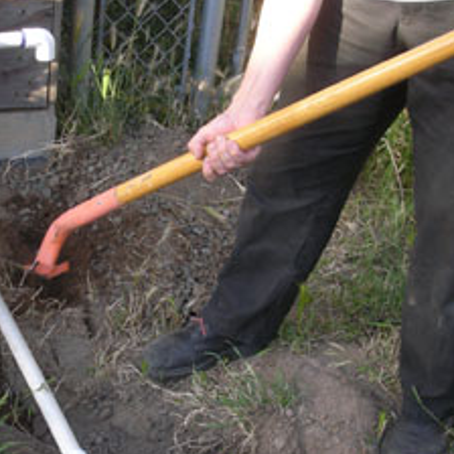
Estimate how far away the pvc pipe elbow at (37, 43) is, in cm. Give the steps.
Opposite edges: (39, 27), (39, 62)
Actual size: about 10.5 cm
Apparent size = 62 - 27 = 35 px
Focal length: about 980 px
Distance = focal length * actual size / apparent size = 980 * 10.5 / 35 = 294.0 cm
